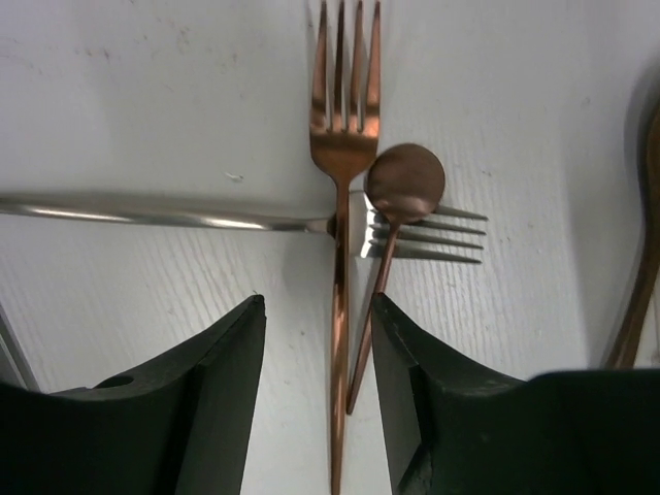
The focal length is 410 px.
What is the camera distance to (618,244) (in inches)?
6.64

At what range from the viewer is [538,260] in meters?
0.170

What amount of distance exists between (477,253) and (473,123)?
52 millimetres

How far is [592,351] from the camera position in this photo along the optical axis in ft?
0.593

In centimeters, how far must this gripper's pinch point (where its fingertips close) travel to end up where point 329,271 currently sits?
2.5

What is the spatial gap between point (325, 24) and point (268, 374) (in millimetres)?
145

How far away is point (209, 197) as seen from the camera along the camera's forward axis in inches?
6.42

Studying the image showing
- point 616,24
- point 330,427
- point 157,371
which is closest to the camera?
point 157,371

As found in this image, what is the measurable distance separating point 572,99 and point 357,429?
167mm

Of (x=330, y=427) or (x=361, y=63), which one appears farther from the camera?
(x=330, y=427)

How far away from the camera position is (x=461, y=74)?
0.152 metres

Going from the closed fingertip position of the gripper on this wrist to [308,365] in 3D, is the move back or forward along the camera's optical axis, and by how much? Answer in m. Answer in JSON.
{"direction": "forward", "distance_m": 0.033}

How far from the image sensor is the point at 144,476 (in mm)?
61

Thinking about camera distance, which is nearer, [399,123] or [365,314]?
[399,123]

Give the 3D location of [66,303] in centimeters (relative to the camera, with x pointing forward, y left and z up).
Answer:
(17.4, 11.5, -2.3)

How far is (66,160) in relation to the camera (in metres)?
0.159

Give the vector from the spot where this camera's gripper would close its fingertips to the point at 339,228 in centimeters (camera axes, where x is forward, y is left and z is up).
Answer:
(1.4, -0.8, 2.8)

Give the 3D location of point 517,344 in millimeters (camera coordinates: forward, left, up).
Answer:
(180, -82, -42)

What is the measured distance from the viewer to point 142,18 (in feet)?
0.481

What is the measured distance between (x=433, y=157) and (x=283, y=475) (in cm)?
16.5

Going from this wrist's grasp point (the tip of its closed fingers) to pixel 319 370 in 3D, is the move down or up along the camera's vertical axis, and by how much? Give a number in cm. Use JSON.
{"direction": "down", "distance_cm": 3.5}

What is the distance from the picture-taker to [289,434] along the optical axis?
7.56 inches

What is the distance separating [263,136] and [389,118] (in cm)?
4.9

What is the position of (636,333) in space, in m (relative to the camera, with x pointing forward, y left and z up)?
(0.176, -0.133, -0.036)

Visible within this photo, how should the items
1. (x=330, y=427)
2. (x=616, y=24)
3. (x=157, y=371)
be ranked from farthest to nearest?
(x=330, y=427)
(x=616, y=24)
(x=157, y=371)

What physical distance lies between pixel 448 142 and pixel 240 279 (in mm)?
101
